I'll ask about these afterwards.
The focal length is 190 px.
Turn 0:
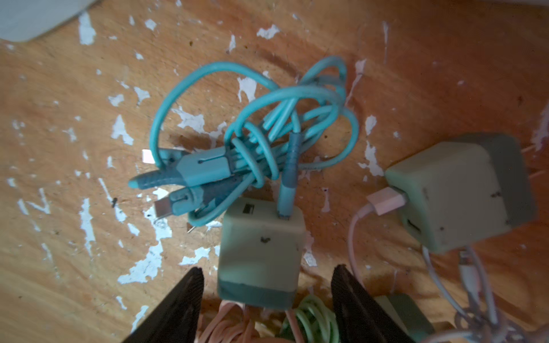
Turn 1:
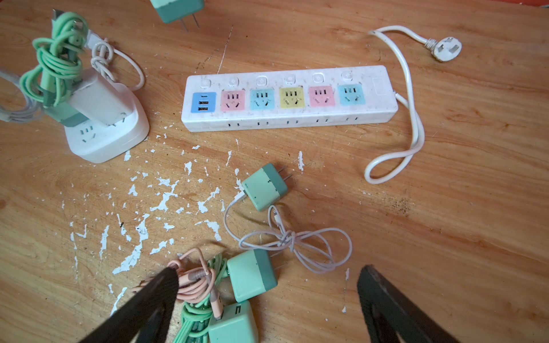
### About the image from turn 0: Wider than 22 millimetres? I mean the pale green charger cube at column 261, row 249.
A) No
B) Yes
B

